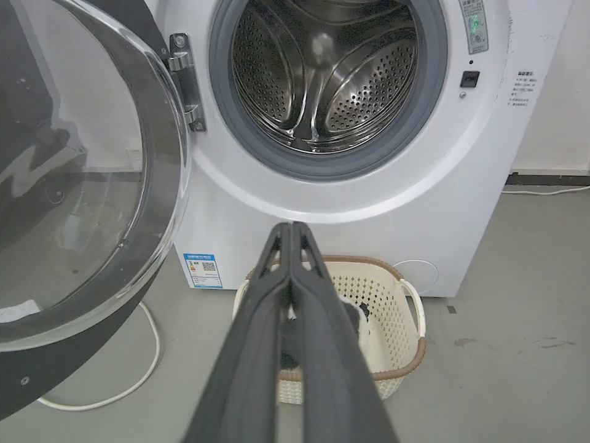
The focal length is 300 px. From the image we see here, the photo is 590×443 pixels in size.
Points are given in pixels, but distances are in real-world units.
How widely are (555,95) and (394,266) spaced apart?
0.803 meters

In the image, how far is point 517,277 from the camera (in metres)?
0.730

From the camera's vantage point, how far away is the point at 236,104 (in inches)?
18.20

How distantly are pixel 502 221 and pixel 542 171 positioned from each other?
0.983ft

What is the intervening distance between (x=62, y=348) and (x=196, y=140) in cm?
33.4

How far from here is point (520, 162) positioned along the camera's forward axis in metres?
0.995

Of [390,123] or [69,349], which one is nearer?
[69,349]

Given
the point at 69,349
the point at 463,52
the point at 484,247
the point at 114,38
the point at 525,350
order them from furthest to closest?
the point at 484,247
the point at 525,350
the point at 463,52
the point at 69,349
the point at 114,38

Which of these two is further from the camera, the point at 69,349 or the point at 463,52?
the point at 463,52

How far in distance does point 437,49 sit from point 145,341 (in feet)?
2.435

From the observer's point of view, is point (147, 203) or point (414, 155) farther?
point (414, 155)

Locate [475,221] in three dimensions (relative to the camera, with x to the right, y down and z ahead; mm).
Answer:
(319, 0, 524)

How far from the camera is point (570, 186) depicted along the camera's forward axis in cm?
101.6

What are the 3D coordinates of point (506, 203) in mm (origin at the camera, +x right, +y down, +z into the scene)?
(696, -57, 967)

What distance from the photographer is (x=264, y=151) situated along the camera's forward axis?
1.647 feet

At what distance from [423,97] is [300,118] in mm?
192

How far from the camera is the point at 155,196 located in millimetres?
342

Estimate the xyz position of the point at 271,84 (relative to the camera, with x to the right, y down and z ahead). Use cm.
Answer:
(-3.9, -22.0, 47.5)

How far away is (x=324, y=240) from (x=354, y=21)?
1.185 ft

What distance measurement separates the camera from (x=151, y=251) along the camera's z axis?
31.8 centimetres

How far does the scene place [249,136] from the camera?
0.487 meters

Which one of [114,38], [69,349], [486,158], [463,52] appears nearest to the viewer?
[114,38]

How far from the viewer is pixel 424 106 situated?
43.3 centimetres
